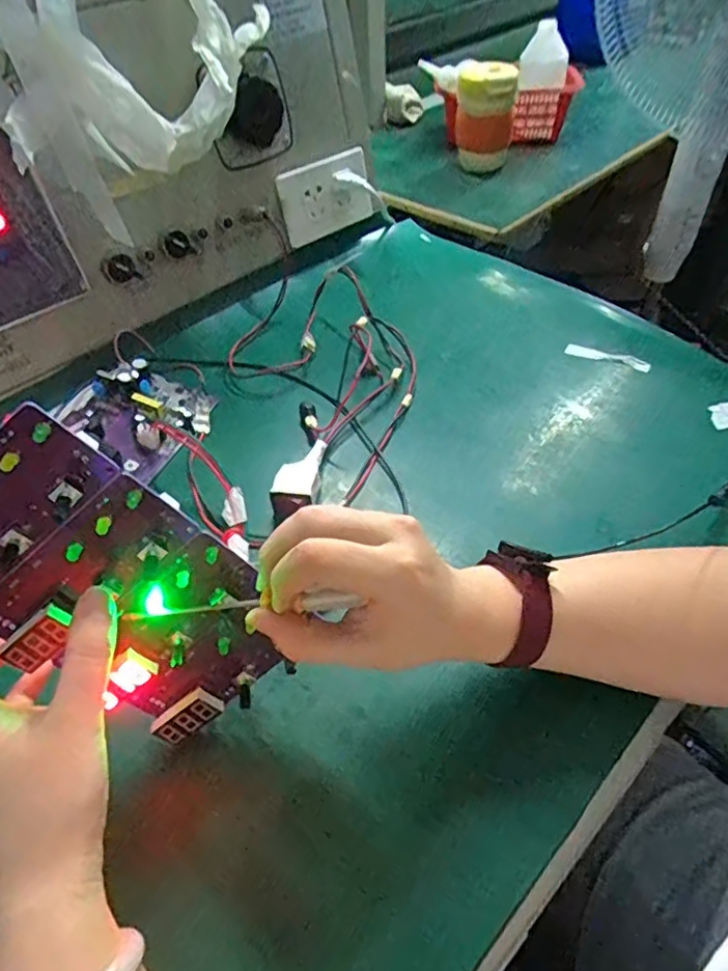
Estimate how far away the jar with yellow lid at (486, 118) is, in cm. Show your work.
Edge pixels: (488, 61), (482, 174)
Real span ≈ 15.9 cm
Apparent span = sqrt((488 - 482)^2 + (174 - 61)^2) = 113 px
Focal length ≈ 630 px
Distance from the camera = focal length * real span / apparent span = 630 * 15.9 / 113 = 88.6 cm
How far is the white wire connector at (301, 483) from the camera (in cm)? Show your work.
Edge pixels: (322, 440), (274, 527)
Real span ≈ 7.8 cm
Apparent span = sqrt((322 - 274)^2 + (527 - 440)^2) = 99 px
Distance from the camera = focal length * real span / apparent span = 630 * 7.8 / 99 = 49.6 cm
